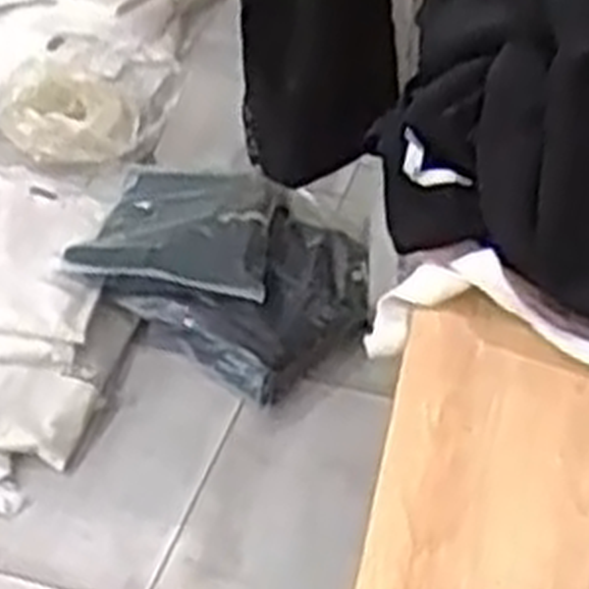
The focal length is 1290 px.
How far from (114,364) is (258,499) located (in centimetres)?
29.2

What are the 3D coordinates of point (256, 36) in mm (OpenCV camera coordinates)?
(-40, -269, 1339)

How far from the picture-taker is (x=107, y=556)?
4.737 ft

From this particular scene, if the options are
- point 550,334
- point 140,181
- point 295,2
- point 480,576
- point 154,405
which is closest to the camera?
point 480,576

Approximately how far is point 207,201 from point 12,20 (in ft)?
2.16

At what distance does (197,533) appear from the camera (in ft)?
4.79

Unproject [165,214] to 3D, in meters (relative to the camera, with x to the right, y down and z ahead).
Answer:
(-0.174, -0.107, 1.735)

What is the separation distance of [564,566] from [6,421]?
43.47 inches

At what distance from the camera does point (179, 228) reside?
169.5cm

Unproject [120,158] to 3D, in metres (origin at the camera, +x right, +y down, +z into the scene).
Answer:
(-0.257, -0.202, 1.897)

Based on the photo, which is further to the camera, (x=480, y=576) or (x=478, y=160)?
(x=478, y=160)

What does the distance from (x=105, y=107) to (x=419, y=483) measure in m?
1.50

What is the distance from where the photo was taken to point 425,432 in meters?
0.60

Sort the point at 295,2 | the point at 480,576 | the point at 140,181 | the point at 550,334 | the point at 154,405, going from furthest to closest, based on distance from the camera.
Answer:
1. the point at 140,181
2. the point at 154,405
3. the point at 295,2
4. the point at 550,334
5. the point at 480,576

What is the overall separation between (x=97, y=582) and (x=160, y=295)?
15.37 inches

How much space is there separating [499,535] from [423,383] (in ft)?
0.32

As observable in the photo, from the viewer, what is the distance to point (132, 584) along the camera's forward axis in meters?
1.42

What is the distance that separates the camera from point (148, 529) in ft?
4.83

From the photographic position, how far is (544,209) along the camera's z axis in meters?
0.64

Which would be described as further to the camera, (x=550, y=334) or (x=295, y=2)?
(x=295, y=2)

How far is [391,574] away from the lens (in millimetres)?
540

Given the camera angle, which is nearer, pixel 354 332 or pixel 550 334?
pixel 550 334

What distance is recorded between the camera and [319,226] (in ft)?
5.75
